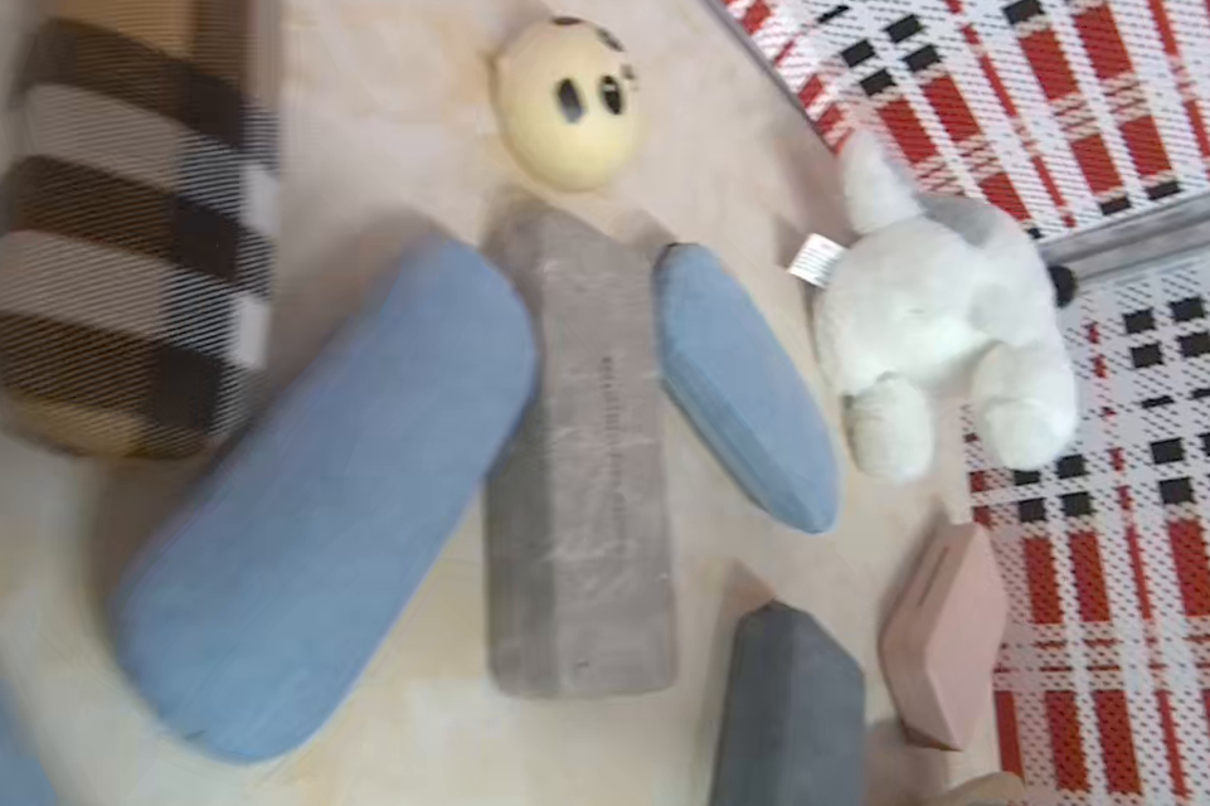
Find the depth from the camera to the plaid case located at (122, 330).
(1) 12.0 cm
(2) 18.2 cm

2

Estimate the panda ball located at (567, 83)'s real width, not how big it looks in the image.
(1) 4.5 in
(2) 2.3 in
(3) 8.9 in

2

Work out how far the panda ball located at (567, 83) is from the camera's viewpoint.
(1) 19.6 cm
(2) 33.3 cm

2

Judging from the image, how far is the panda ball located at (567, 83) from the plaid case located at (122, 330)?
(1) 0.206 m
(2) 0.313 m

1

